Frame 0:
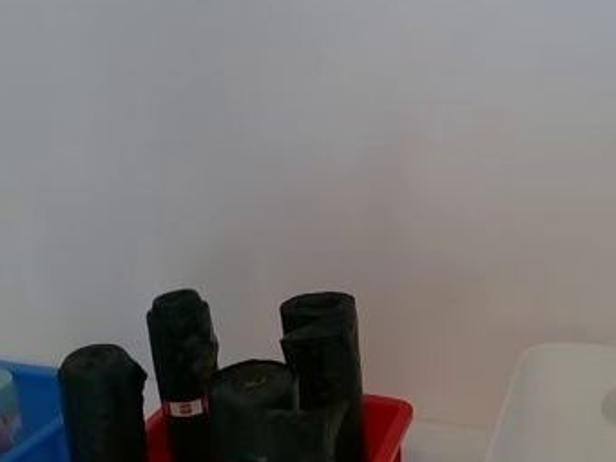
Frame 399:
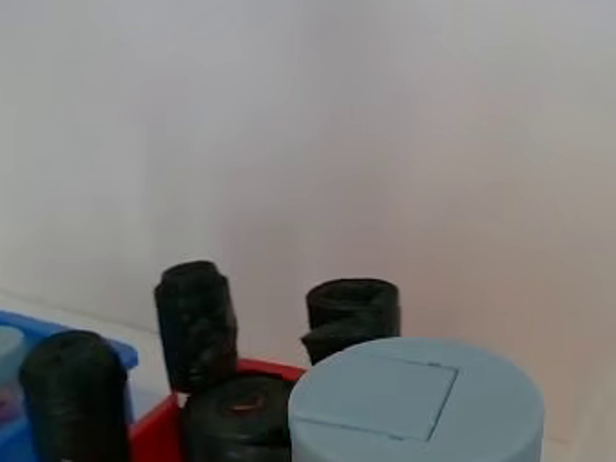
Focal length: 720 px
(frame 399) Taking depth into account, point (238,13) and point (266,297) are 21.5cm apart.
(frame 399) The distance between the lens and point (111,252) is 66.2cm.
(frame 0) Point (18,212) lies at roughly 71.0cm from the camera.
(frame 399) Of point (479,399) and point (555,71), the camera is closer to point (479,399).
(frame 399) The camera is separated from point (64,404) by 29.9cm.
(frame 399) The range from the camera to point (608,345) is 45.0cm.
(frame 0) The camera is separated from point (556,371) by 47.4cm.
